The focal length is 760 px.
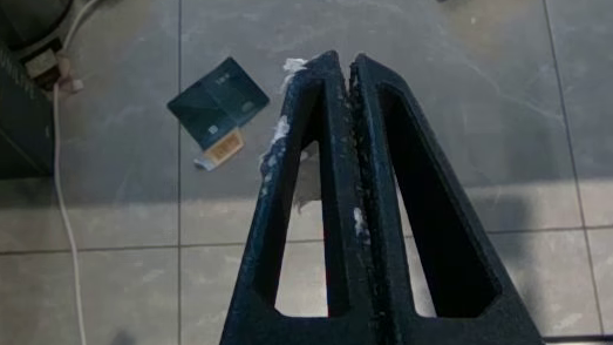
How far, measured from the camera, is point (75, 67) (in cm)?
120.7

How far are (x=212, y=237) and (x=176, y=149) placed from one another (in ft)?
0.49

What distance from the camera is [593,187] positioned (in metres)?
1.17

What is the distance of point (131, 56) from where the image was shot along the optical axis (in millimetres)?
1213

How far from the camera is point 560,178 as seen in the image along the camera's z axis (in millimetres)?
1169

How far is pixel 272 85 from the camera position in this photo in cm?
120.7

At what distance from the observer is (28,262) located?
3.655 feet

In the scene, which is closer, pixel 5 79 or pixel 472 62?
pixel 5 79

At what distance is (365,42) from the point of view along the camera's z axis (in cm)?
122.8

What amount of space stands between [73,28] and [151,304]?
468 millimetres

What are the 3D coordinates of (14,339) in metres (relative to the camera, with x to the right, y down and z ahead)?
(-0.414, 0.235, 1.080)

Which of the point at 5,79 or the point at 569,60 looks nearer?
the point at 5,79

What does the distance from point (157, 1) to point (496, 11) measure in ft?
1.83

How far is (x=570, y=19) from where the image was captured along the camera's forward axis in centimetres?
123.9

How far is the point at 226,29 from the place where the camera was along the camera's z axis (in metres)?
1.23

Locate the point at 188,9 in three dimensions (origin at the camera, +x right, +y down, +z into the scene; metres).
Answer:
(-0.197, -0.270, 1.239)

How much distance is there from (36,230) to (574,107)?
0.84 metres

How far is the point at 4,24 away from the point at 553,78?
0.85 meters

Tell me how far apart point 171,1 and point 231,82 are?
178mm

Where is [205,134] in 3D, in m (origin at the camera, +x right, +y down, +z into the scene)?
(-0.159, -0.061, 1.184)
